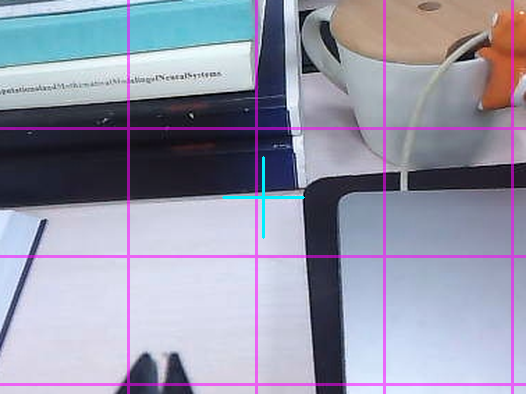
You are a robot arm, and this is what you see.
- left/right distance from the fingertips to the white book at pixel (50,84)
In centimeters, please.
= 9.6 to the left
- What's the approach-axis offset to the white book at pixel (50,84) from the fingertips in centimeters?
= 25.6
